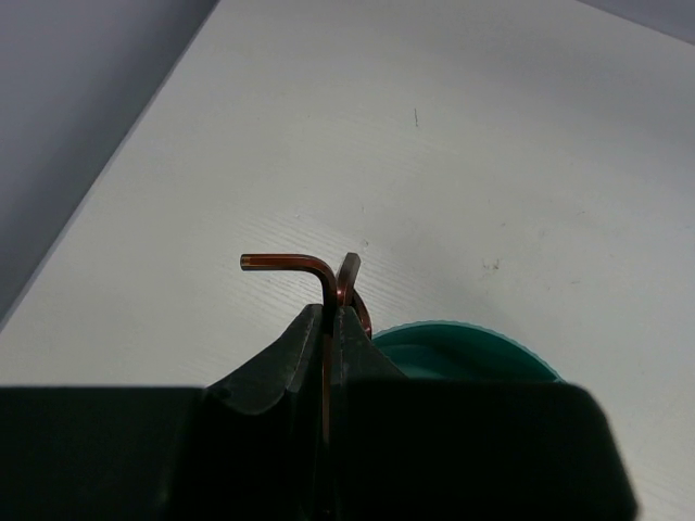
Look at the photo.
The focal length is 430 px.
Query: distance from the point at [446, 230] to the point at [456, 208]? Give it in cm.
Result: Roughly 2.0 centimetres in a straight line.
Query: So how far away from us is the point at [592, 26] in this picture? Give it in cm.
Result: 38.8 centimetres, roughly.
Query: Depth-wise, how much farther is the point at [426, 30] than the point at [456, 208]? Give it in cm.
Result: 5.1 centimetres more distance.
